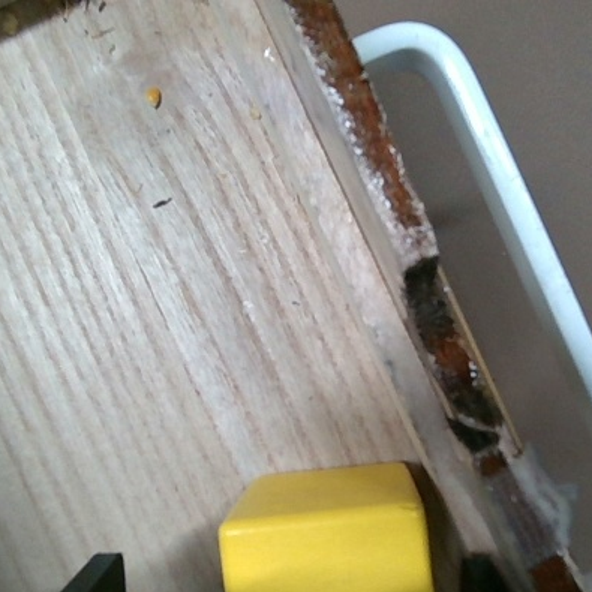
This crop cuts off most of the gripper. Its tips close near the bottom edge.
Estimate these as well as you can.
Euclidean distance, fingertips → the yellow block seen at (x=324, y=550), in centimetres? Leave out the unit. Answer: 3.3
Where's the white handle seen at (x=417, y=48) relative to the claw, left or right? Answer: right
